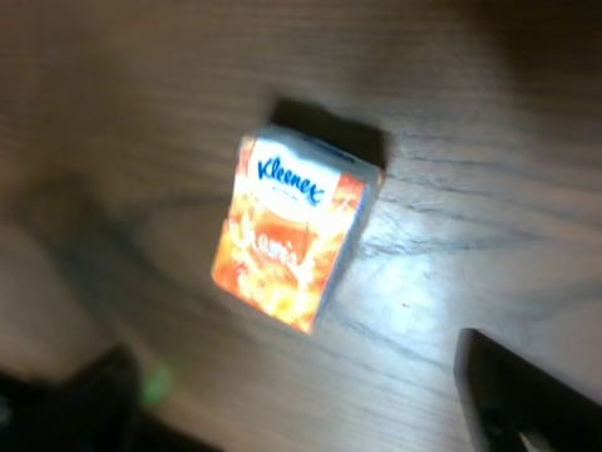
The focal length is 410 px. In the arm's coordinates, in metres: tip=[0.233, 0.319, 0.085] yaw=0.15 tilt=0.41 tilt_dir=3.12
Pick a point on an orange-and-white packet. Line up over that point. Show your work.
Orange-and-white packet: at (306, 187)
Where the gripper would land: (376, 233)
Error right in the image ≈ -0.021 m
Error up in the image ≈ 0.025 m
Image right, in the arm's axes = (cos(yaw), sin(yaw)) = (cos(0.15), sin(0.15)) = (0.989, 0.149)
Image up, in the arm's axes = (-sin(yaw), cos(yaw)) = (-0.149, 0.989)
Move = error right × image right + error up × image up = -0.021 × (0.989, 0.149) + 0.025 × (-0.149, 0.989) = (-0.024, 0.022) m
Target = tip + move = (0.233, 0.319) + (-0.024, 0.022) = (0.209, 0.341) m
Length of the move = √((-0.024)² + 0.022²) = 0.033 m
Lined up to begin with (within 0.02 m)? 0.033 ≥ 0.02, so no
